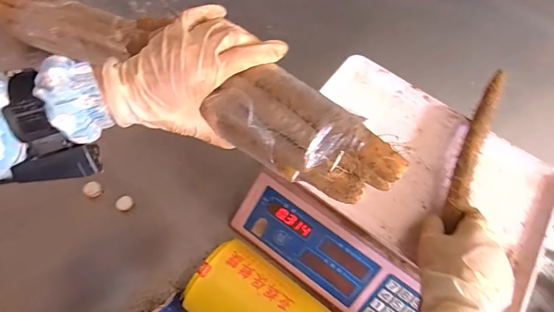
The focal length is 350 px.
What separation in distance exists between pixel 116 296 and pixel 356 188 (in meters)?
0.370

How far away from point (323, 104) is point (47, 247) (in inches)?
17.71

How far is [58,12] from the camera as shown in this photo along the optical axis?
60.4cm

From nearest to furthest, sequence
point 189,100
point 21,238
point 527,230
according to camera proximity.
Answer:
1. point 189,100
2. point 527,230
3. point 21,238

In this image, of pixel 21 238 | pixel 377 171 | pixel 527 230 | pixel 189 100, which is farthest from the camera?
pixel 21 238

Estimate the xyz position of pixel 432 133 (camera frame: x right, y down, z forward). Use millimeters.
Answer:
(221, -32, 499)

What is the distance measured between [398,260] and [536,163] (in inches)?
9.60

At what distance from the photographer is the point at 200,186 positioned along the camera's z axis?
0.544 meters

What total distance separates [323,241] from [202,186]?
205mm

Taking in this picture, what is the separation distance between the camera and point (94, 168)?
13.14 inches

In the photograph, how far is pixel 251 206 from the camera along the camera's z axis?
0.491 meters

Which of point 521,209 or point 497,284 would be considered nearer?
point 497,284

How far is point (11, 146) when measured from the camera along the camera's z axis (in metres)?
0.296

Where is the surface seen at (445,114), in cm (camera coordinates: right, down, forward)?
(24.6, -6.0, 51.1)

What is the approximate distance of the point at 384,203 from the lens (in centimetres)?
43.6

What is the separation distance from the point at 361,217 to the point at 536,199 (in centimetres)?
24.8

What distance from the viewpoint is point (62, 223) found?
51.1cm

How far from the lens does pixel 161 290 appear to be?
0.477 meters

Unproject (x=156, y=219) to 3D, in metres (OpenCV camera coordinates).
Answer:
(-0.182, 0.096, 0.532)

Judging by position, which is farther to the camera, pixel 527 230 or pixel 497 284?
pixel 527 230

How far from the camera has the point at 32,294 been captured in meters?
0.471

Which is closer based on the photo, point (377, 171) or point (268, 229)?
point (377, 171)

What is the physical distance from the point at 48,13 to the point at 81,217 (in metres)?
0.361
